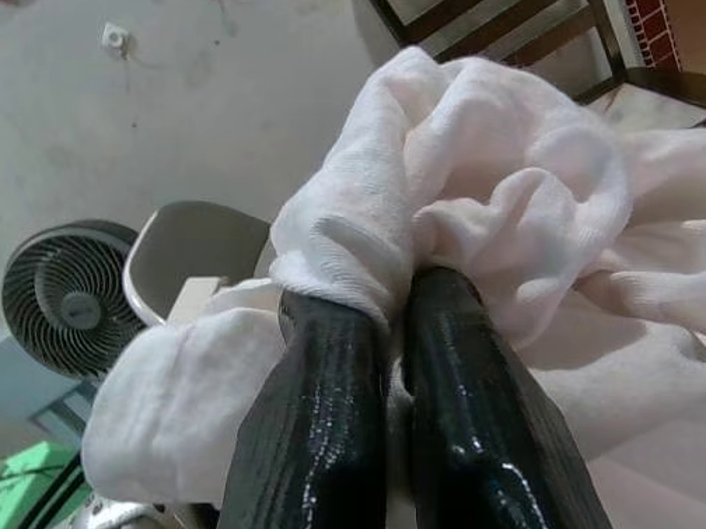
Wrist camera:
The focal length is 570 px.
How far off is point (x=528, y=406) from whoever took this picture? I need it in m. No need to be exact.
roughly 0.06 metres
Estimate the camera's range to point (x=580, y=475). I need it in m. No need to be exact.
roughly 0.06 metres
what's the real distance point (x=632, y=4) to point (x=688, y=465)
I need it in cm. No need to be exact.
roughly 100 centimetres
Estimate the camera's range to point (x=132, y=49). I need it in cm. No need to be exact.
roughly 109 centimetres
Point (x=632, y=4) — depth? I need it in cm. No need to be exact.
roughly 90 centimetres
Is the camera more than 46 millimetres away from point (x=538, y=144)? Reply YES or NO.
YES
